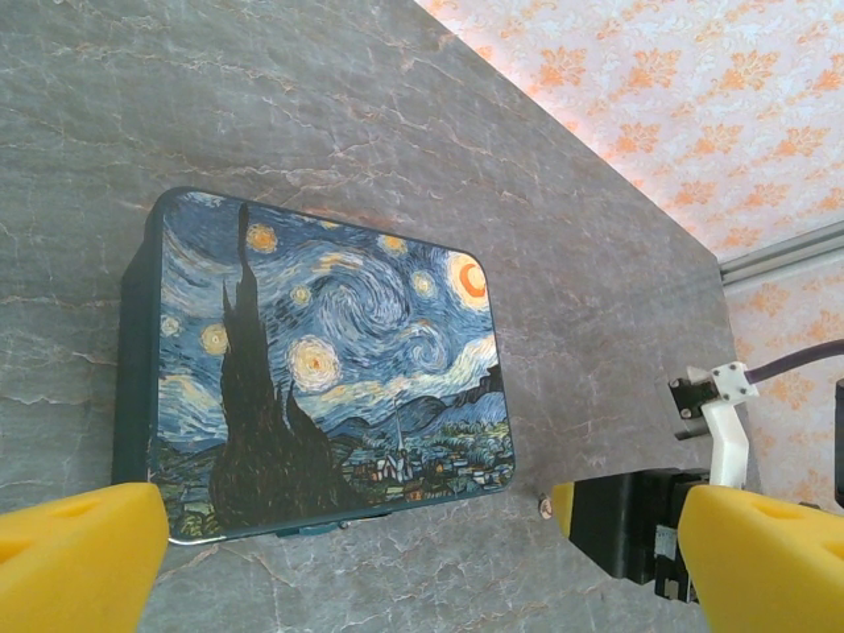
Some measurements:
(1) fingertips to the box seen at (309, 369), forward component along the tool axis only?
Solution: 4.2 inches.
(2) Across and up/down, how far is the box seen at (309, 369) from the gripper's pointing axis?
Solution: Left by 1.8 inches / down by 1.4 inches.
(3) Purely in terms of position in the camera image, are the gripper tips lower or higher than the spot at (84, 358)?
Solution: Lower.
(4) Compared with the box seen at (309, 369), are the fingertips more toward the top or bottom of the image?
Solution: Bottom.
